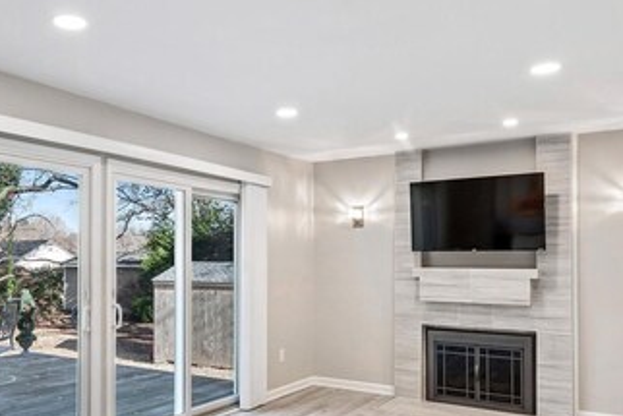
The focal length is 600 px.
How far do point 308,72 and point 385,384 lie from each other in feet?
12.0

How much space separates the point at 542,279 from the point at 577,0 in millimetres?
3164

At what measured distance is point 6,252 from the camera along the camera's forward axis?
342 centimetres

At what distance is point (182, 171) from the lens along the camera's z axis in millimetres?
4907

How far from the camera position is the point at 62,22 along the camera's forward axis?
9.21 ft

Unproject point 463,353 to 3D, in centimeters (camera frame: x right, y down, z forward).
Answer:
(140, 139, 584)

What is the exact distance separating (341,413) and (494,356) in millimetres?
1498

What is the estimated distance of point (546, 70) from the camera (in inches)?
154

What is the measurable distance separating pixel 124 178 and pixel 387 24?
2194 mm

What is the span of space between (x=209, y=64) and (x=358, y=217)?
130 inches

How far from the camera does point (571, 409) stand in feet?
17.5

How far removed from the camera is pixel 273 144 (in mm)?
5838

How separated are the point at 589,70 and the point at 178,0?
98.5 inches

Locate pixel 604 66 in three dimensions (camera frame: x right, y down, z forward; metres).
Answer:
(1.64, -0.78, 3.87)

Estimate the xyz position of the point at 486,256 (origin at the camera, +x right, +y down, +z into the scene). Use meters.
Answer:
(1.59, 0.48, 5.91)

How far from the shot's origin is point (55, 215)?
12.3 feet

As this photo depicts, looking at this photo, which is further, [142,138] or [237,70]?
[142,138]

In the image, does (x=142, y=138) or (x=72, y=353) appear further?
(x=142, y=138)

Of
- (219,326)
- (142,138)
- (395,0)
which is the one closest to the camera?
(395,0)

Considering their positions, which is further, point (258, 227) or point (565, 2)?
point (258, 227)

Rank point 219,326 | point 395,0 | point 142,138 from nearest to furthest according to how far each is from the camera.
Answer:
point 395,0 < point 142,138 < point 219,326

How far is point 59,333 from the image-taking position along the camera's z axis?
3701 millimetres

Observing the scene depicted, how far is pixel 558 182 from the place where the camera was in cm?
558
